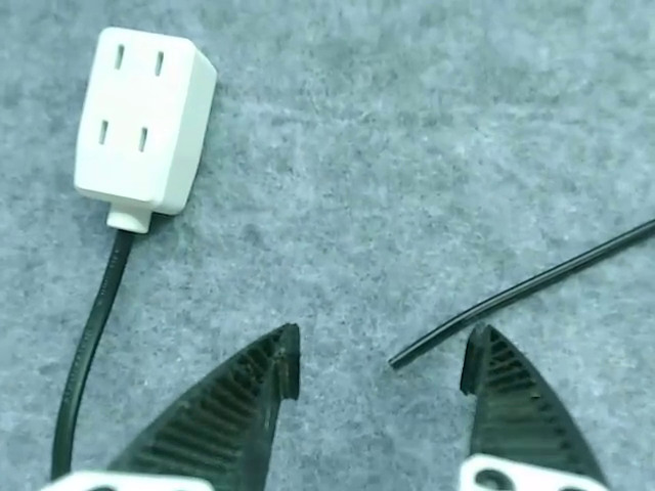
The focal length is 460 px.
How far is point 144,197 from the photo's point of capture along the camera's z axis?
133 millimetres

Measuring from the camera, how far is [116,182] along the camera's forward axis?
0.13 metres

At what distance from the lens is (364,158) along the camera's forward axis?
0.446 ft

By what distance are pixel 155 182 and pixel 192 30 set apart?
5.1 cm

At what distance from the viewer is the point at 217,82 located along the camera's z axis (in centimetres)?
14.3

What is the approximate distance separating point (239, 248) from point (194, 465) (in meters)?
0.07

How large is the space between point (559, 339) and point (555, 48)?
82mm

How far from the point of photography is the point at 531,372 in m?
0.10

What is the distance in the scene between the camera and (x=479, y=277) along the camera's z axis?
131 mm

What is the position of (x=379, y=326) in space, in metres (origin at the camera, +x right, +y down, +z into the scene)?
(0.011, 0.023, 0.132)

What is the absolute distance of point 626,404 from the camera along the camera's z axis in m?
0.12

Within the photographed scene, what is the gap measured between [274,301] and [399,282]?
1.45 inches

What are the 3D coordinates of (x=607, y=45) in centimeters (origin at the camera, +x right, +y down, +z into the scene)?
(7.5, -5.7, 13.1)

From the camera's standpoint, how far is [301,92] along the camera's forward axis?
13.9 centimetres

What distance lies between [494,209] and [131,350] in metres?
0.11

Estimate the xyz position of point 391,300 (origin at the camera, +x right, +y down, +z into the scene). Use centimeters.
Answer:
(1.5, 1.6, 13.2)

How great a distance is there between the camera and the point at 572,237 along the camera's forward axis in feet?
0.42

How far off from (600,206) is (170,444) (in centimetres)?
12.1
